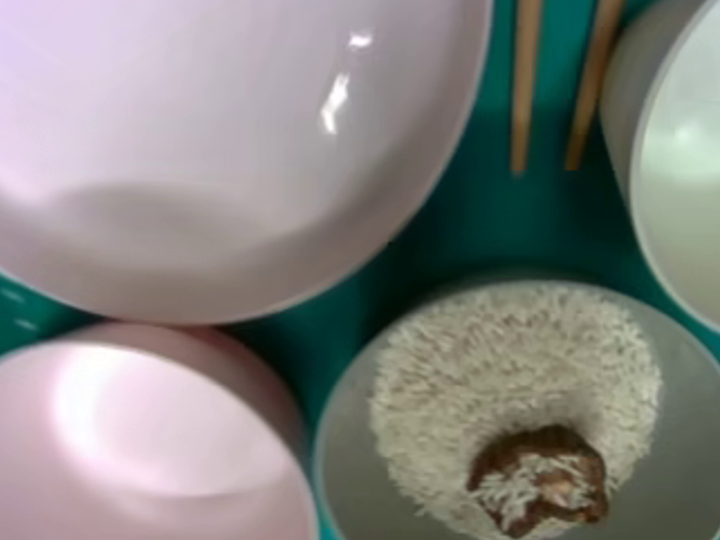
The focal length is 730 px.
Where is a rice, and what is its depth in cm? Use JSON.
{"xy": [519, 357], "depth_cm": 23.0}
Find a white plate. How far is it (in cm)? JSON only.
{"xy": [167, 122], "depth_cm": 21.7}
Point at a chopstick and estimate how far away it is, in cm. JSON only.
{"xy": [608, 30], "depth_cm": 19.1}
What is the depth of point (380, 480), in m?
0.244
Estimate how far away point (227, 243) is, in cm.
22.9
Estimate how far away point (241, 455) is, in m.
0.268
